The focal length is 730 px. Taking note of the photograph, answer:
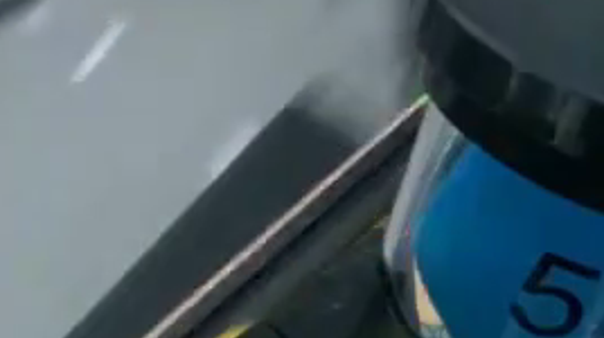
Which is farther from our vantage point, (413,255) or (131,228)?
(131,228)

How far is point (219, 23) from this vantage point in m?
1.296

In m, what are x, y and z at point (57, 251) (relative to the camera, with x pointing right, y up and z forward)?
(-0.341, -0.116, 1.147)

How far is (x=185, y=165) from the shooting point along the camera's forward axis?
3.867 feet

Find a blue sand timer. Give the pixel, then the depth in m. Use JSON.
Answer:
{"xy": [571, 264], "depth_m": 0.069}

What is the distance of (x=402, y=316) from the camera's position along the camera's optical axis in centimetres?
8.6

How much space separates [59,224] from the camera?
1.166 m

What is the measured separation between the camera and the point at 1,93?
4.241 feet

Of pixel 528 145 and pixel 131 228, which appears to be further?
pixel 131 228

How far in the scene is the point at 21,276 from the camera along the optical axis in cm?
113.7

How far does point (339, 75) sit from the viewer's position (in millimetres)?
1198

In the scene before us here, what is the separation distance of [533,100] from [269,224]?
0.724 feet

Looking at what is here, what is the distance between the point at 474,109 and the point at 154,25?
129.8 centimetres

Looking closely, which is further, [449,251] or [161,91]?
[161,91]

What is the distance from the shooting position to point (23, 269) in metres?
1.142

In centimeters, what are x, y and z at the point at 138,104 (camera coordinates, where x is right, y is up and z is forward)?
(-25.4, 10.5, 124.4)
